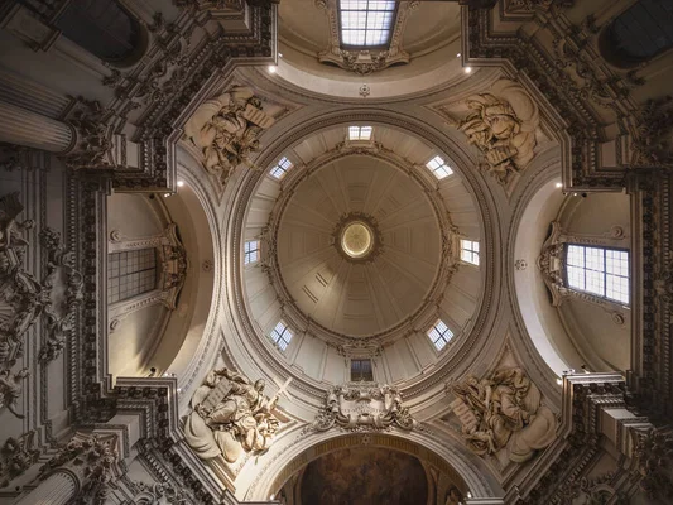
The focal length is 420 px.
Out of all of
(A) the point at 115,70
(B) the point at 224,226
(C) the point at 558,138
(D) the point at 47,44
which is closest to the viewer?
(D) the point at 47,44

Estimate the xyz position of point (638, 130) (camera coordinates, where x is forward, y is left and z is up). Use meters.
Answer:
(11.17, -8.19, 3.31)

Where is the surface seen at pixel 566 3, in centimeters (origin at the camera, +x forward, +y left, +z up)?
(1095, -607, 658)

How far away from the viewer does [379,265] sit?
3069cm

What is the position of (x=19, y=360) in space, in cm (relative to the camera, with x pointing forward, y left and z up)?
(1195, 865, -295)

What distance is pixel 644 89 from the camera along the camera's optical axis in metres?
11.2

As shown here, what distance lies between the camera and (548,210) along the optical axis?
58.7ft

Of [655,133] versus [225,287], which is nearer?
[655,133]

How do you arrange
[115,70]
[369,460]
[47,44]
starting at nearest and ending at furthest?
[47,44] < [115,70] < [369,460]

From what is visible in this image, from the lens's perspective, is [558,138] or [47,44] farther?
[558,138]

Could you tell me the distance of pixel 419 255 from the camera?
92.4 feet

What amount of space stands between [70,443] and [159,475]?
3.69 meters

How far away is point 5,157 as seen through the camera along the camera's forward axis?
1123cm

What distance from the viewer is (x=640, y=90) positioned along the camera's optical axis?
11254 mm

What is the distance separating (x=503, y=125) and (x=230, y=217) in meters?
12.3

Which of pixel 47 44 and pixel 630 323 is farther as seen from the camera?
pixel 630 323

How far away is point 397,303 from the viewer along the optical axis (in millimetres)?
28635

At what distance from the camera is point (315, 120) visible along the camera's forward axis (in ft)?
62.4

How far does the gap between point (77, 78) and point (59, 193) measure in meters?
3.42

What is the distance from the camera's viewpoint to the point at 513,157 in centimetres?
1701

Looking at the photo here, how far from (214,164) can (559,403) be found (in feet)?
55.0

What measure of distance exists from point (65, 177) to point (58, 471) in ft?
26.9

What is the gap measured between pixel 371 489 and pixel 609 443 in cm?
1554
